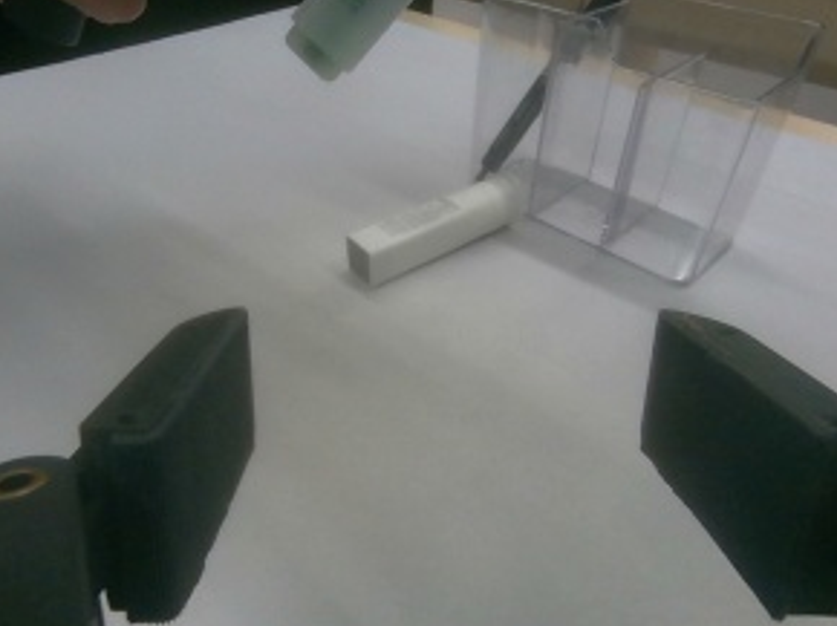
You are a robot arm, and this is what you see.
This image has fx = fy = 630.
**Question:** To grasp the white tube @ (399, 243), what opening width is needed?
**Answer:** ~0.025 m

**Question:** The white tube @ (399, 243) — depth?
**Answer:** ~0.270 m

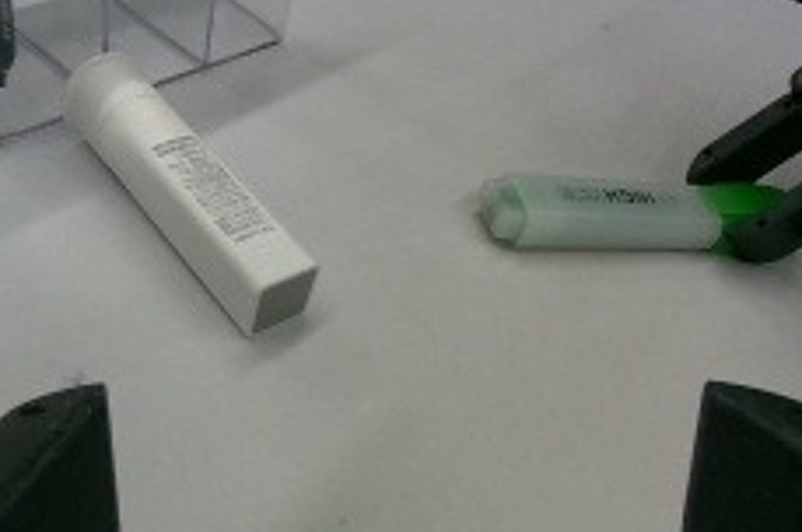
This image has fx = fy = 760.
**Question:** To grasp the marker @ (548, 211), what opening width is needed?
**Answer:** ~0.021 m

**Question:** The marker @ (548, 211) — depth?
**Answer:** ~0.230 m

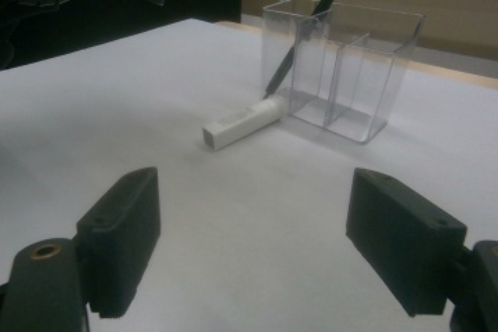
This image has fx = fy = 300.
**Question:** The white tube — depth?
**Answer:** ~0.278 m

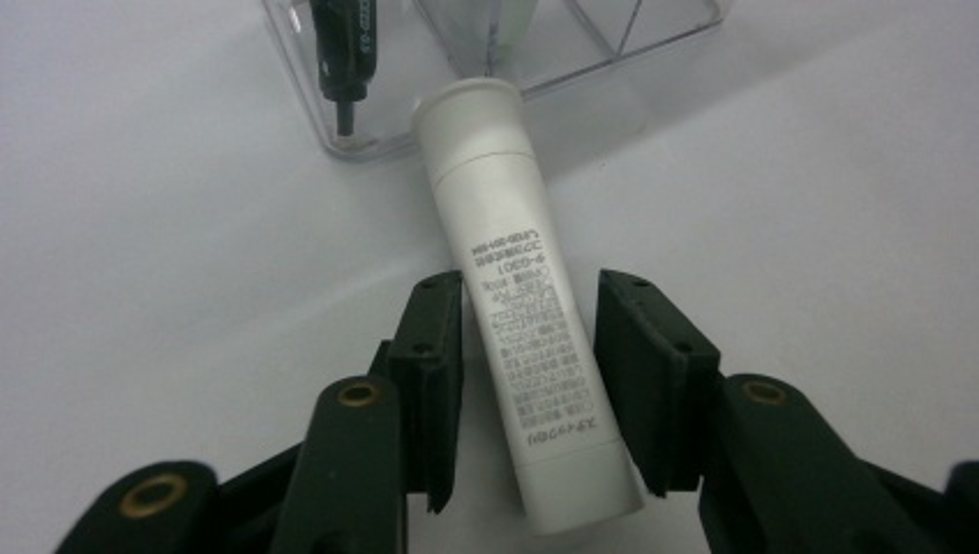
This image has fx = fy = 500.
**Question:** The white tube @ (569, 453) — depth?
**Answer:** ~0.087 m

